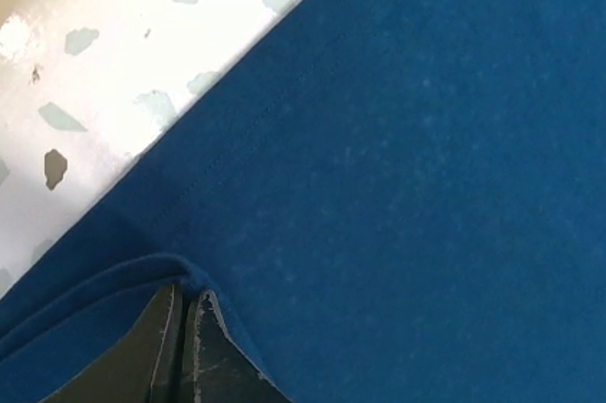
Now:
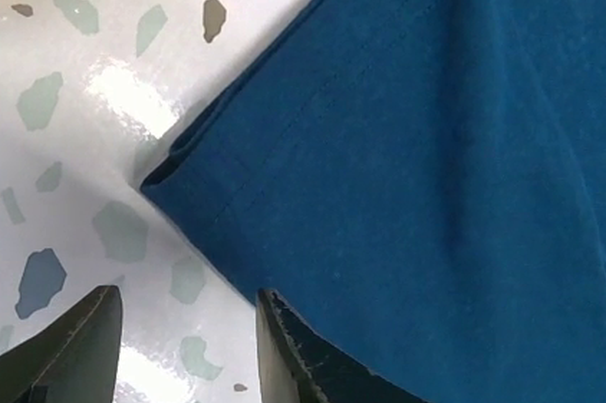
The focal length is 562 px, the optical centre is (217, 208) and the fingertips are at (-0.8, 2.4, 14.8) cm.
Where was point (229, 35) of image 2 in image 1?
[70, 181]
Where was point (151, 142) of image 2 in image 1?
[0, 280]
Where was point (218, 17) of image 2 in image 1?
[60, 167]
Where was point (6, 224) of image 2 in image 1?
out of view
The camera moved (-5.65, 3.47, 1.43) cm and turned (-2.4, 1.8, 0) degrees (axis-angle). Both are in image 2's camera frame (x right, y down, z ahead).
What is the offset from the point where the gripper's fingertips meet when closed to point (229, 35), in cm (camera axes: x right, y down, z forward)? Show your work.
Match in image 1: (70, 181)
Lens distortion: small
With the camera's turn undone = (70, 181) rotated by (2.4, -1.8, 0) degrees = (51, 157)
Disparity in x = 51 - 229 = -178 px
Pixels from centre = 51 - 217 = -166 px
Depth = (focal length * move right - pixels from centre * move ahead) / disparity = (562 * (-5.65) - (-166) * 1.43) / (-178) = (-3175.3 - (-237.38)) / (-178) = -2937.92 / (-178) = 16.5 cm
Right of the camera = (x - centre x) * depth / focal length = (229 - 217) * 16.5 / 562 = 0.4 cm
Down from the camera = (y - centre y) * depth / focal length = (35 - 208) * 16.5 / 562 = -5.1 cm
From the fingertips = (right, down, depth) - fingertips = (0.4, -5.1, 16.5) - (-0.8, 2.4, 14.8) = (1.2, -7.5, 1.7) cm
If I closed now, would that point be between the fingertips? no
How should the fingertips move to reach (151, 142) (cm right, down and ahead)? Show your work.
Match in image 1: (0, 280)
Lens distortion: small
With the camera's turn undone = (0, 280) rotated by (2.4, -1.8, 0) degrees = (-20, 257)
Disparity in x = -20 - 151 = -171 px
Pixels from centre = -20 - 217 = -237 px
Depth = (focal length * move right - pixels from centre * move ahead) / disparity = (562 * (-5.65) - (-237) * 1.43) / (-171) = (-3175.3 - (-338.91)) / (-171) = -2836.39 / (-171) = 16.6 cm
Right of the camera = (x - centre x) * depth / focal length = (151 - 217) * 16.6 / 562 = -1.9 cm
Down from the camera = (y - centre y) * depth / focal length = (142 - 208) * 16.6 / 562 = -1.9 cm
From the fingertips = (right, down, depth) - fingertips = (-1.9, -1.9, 16.6) - (-0.8, 2.4, 14.8) = (-1.1, -4.3, 1.8) cm
If I closed now, would that point be between the fingertips? no
